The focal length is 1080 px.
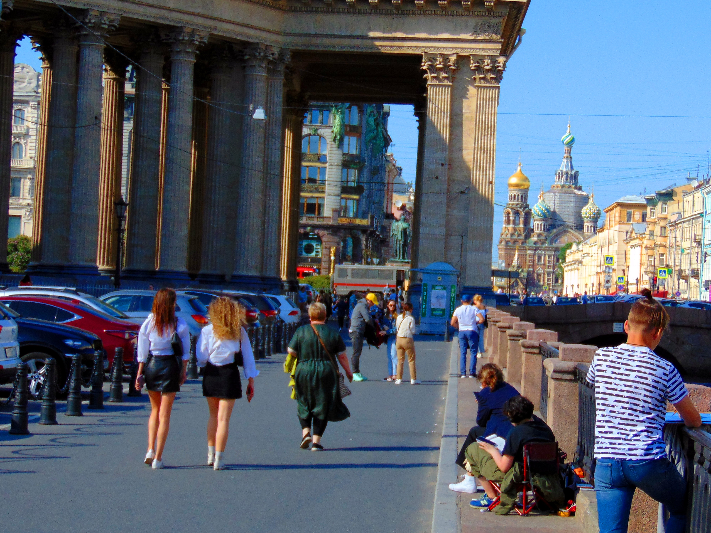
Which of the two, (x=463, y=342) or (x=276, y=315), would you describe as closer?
(x=463, y=342)

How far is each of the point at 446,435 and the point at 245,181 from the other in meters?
28.8

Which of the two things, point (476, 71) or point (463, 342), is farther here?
point (476, 71)

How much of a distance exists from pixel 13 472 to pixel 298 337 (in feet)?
11.4

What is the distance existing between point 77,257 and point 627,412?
34.7 meters

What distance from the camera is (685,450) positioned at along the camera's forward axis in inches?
249

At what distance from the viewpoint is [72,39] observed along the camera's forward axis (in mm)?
38989

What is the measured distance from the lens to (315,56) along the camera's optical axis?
44.4 meters

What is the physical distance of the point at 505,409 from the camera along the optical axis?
9213mm

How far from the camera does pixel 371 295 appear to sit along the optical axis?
105 ft

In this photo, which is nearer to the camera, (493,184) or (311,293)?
(493,184)

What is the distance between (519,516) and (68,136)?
32977 mm

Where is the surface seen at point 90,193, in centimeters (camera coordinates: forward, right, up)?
(3855, -937, 260)

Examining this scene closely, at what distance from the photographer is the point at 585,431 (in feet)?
31.4

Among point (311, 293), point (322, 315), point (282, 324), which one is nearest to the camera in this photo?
point (322, 315)

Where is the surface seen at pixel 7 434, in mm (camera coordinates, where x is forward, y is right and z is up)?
(13252, -4206, -2032)

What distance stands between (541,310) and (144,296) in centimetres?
3194

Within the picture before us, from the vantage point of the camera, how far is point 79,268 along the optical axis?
127 ft

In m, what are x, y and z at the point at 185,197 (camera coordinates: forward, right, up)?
(40.81, -6.37, 2.61)

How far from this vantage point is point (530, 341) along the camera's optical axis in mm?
13787

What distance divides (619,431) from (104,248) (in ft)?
130

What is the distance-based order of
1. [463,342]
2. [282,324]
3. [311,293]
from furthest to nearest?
1. [311,293]
2. [282,324]
3. [463,342]

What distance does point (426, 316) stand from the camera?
4023 centimetres
